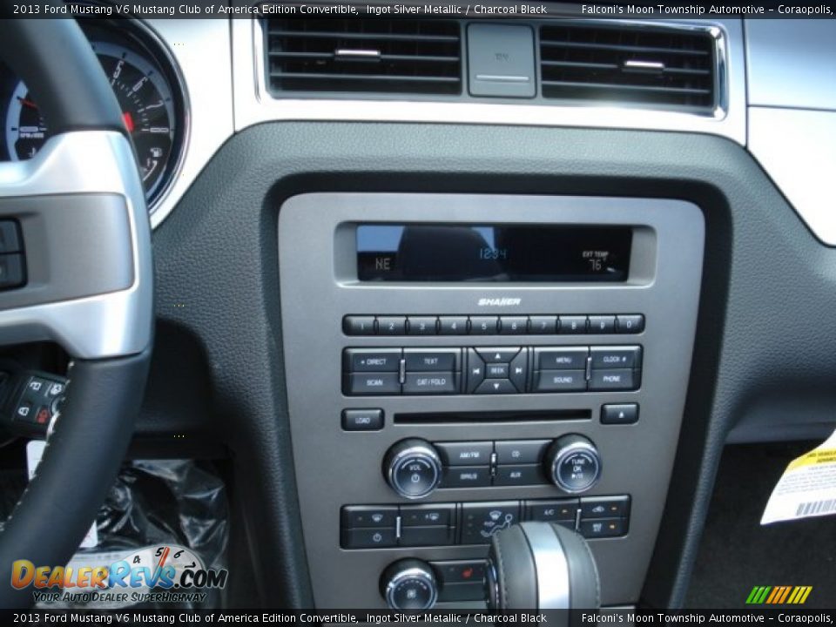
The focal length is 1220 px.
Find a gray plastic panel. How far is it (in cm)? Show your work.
Pixel: (362, 455)
Endpoints: (289, 399), (693, 336)
Apparent size = sqrt((693 - 289)^2 + (399 - 336)^2) = 409 px
Physical size ≈ 26.1 cm
Depth = focal length * physical size / apparent size = 1220 * 26.1 / 409 = 77.9 cm
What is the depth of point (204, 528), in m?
0.92
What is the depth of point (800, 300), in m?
0.79
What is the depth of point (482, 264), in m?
0.77
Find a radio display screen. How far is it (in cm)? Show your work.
Pixel: (493, 254)
Endpoints: (357, 252), (629, 254)
Apparent size = sqrt((629 - 357)^2 + (254 - 252)^2) = 272 px
Physical size ≈ 17.1 cm
Depth = focal length * physical size / apparent size = 1220 * 17.1 / 272 = 76.7 cm
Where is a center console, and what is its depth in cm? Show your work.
Pixel: (481, 381)
Endpoints: (300, 503), (704, 228)
Apparent size = sqrt((704 - 300)^2 + (503 - 228)^2) = 489 px
Physical size ≈ 31.2 cm
Depth = focal length * physical size / apparent size = 1220 * 31.2 / 489 = 77.8 cm
